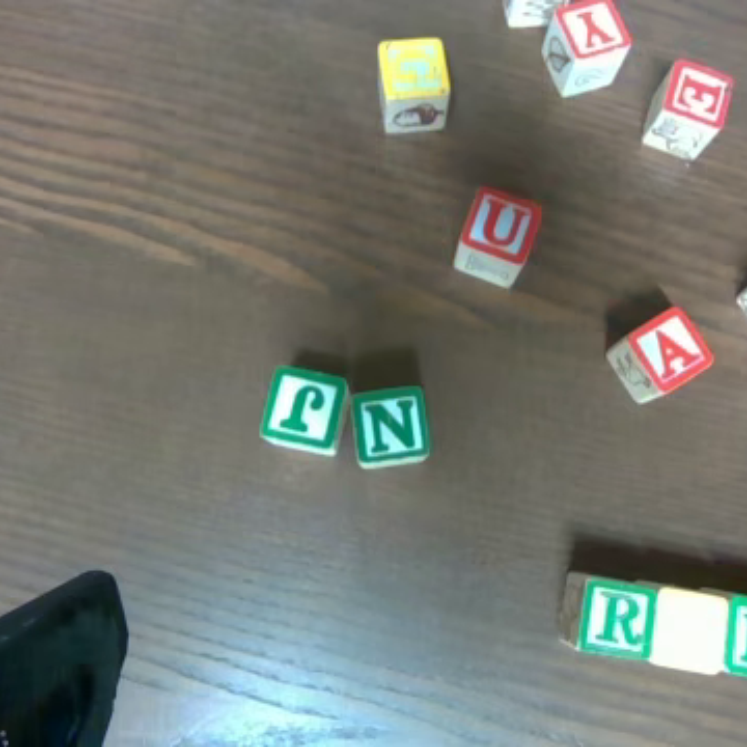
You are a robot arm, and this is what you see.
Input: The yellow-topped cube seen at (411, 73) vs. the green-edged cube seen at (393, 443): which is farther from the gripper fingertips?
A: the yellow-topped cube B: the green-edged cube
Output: A
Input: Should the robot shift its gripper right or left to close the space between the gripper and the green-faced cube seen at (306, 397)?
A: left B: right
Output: A
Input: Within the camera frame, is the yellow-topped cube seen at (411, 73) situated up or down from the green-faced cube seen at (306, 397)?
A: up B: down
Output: A
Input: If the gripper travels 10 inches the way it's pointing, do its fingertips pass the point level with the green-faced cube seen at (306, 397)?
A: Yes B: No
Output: A
